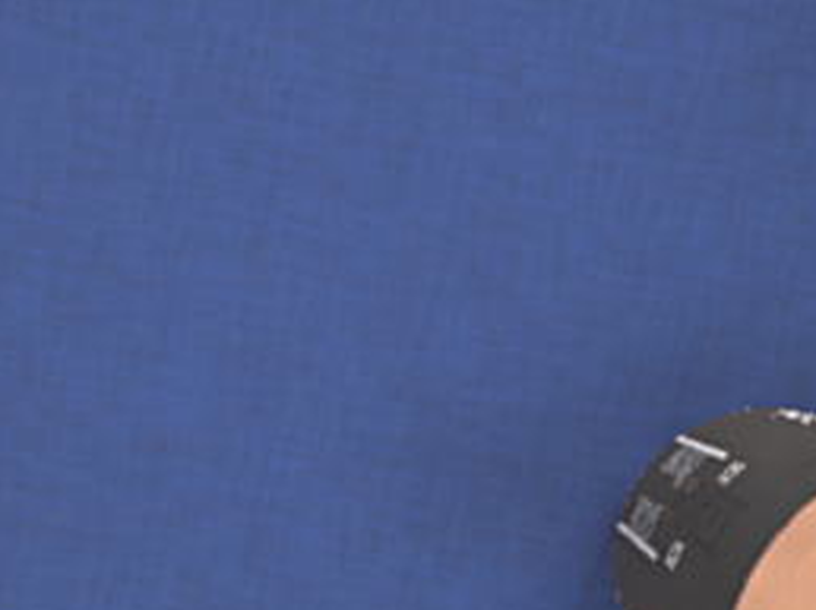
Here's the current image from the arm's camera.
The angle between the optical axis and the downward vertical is 1 degree.
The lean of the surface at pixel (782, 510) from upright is 1 degree.
